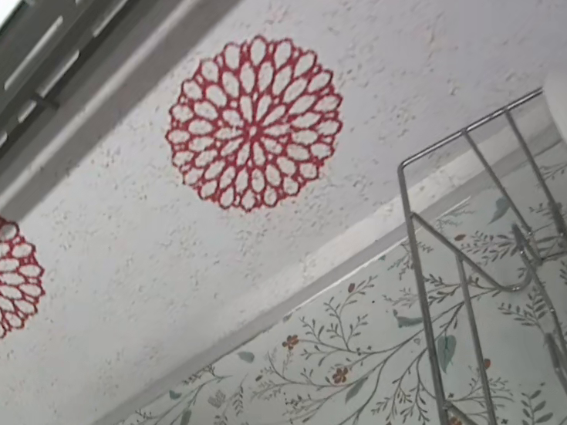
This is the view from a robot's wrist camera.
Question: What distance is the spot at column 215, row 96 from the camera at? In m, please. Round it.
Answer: 0.51

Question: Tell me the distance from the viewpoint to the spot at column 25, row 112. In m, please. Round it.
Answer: 0.38

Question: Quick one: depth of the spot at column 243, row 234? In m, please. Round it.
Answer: 0.59

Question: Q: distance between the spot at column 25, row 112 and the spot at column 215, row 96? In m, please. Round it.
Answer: 0.19

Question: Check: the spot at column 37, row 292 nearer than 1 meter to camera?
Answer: yes

